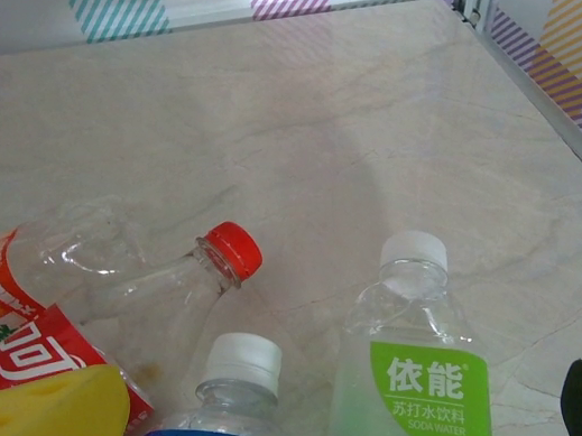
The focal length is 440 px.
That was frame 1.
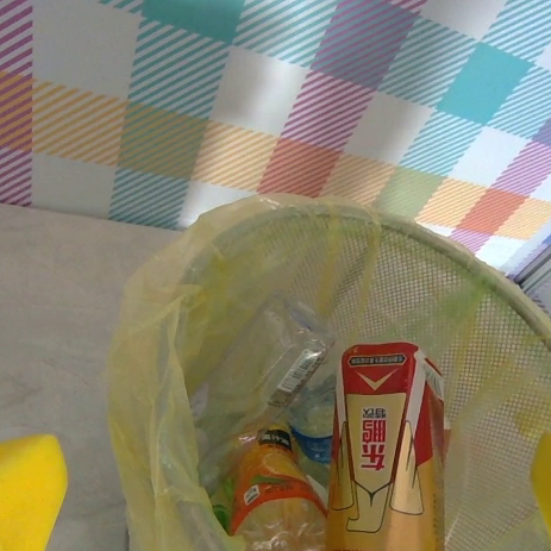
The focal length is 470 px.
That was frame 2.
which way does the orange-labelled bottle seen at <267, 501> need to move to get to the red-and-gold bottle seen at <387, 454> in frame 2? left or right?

right

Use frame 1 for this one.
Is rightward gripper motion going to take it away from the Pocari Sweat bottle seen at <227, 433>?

Yep.

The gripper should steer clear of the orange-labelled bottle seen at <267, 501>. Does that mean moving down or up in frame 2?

up

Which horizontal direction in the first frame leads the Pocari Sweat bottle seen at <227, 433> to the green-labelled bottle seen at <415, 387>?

right

